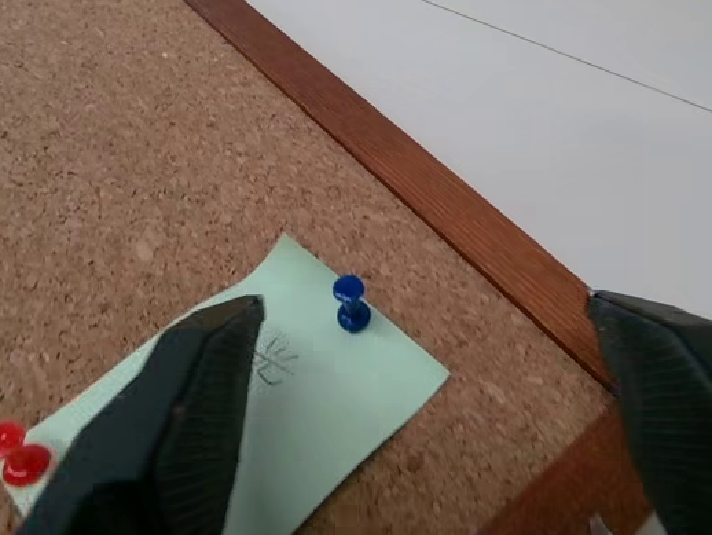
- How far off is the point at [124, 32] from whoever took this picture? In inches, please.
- Close to 7.4 inches.
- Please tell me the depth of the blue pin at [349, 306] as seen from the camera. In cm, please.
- About 11.7 centimeters.
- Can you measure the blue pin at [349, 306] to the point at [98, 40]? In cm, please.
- approx 14.0 centimeters
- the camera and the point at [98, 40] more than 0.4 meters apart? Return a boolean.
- false
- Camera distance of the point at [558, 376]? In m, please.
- Around 0.117 meters.
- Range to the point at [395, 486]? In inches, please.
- 4.0 inches.
